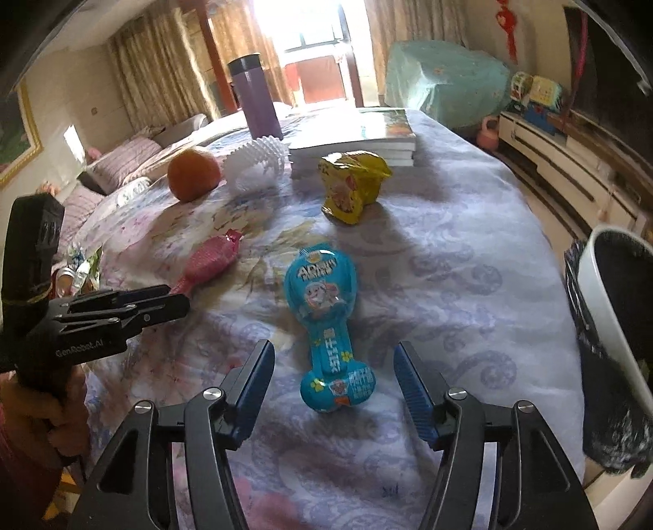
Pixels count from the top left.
Pixel [220, 304] or pixel [458, 171], farther from camera? pixel [458, 171]
What's the camera depth reading for pixel [186, 109]? Round it. Write numbers in words. sixty-eight inches
Pixel [405, 158] — depth? Round it. Write numbers in words. ten inches
I wonder if pixel [361, 341] is further away from the camera than pixel [242, 222]. Return a boolean. false
Report the depth value at pixel [201, 382]. Round it. Write numbers in words. five inches
